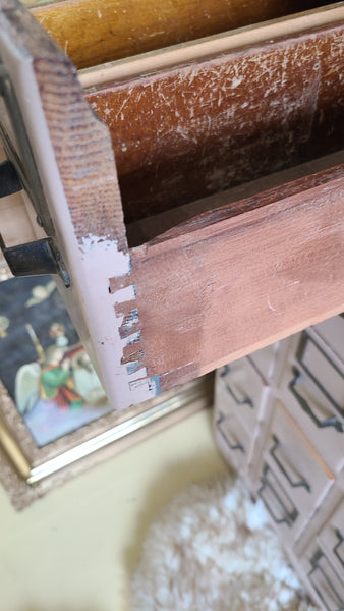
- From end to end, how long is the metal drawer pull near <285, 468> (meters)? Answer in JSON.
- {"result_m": 0.107}
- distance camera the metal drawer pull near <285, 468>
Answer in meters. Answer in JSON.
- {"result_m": 1.093}
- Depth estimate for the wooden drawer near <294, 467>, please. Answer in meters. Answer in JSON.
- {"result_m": 1.066}
